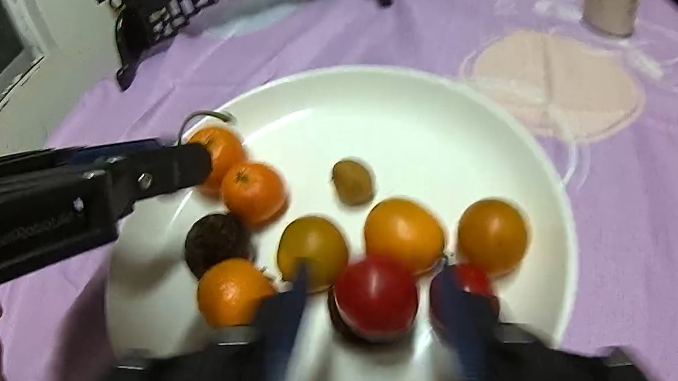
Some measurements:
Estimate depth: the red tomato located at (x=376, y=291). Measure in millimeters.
The red tomato located at (x=376, y=291) sits 125 mm from the camera.
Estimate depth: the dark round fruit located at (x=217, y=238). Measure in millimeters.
The dark round fruit located at (x=217, y=238) sits 173 mm from the camera.
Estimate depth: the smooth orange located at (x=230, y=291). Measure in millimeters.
The smooth orange located at (x=230, y=291) sits 142 mm from the camera.
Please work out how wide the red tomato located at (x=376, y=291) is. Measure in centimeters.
The physical width of the red tomato located at (x=376, y=291) comes out to 3.1 cm.
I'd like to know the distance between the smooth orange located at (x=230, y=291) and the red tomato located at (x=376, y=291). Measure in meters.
The segment joining the smooth orange located at (x=230, y=291) and the red tomato located at (x=376, y=291) has a length of 0.066 m.
